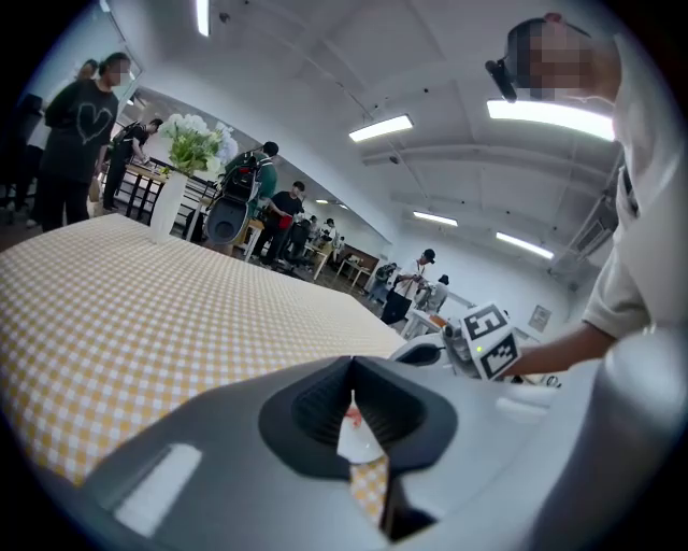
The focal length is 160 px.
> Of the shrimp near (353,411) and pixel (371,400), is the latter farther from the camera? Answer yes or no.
No
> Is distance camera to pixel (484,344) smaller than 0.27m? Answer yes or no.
Yes
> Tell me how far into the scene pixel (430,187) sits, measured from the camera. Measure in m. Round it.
Roughly 3.48m
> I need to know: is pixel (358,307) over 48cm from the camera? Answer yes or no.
Yes
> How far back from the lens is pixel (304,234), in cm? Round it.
Roughly 272cm
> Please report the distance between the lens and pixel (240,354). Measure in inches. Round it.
Roughly 8in
